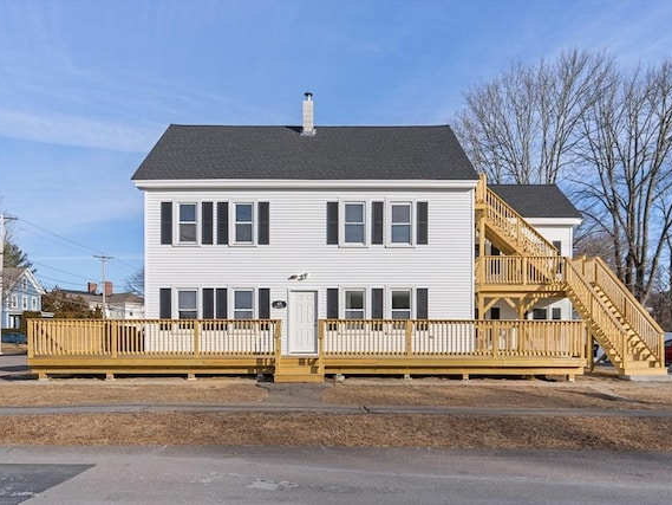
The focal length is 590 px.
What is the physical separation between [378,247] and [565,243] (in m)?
9.45

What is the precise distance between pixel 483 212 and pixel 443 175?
2358mm

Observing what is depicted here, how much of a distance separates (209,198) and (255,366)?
589 centimetres

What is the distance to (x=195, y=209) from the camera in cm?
1936

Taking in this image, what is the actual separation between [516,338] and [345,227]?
6.36 meters

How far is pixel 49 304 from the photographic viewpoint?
202 ft

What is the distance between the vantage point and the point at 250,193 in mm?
19409

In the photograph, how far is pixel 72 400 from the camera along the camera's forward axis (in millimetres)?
12725

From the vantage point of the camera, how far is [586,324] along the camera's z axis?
1782 centimetres

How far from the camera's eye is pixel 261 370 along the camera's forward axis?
1686 cm

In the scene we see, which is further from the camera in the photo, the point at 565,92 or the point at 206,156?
the point at 565,92

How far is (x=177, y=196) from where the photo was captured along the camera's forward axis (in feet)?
63.3

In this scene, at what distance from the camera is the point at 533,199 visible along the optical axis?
25.3 meters

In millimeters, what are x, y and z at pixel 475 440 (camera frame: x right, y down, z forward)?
(2129, 2869, 9053)

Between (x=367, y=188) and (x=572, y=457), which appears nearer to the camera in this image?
(x=572, y=457)

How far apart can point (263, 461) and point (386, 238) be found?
12.2 meters

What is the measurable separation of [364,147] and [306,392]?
34.3 feet

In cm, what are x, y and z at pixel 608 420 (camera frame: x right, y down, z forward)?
(484, 298, 1051)

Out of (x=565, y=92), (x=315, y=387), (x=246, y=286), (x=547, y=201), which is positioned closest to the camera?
(x=315, y=387)

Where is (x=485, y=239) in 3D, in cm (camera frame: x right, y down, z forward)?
(558, -48, 2204)

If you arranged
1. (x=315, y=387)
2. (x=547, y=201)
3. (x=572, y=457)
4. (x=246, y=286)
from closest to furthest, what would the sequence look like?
(x=572, y=457) → (x=315, y=387) → (x=246, y=286) → (x=547, y=201)

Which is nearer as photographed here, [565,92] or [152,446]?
[152,446]

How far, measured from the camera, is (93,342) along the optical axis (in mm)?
16710
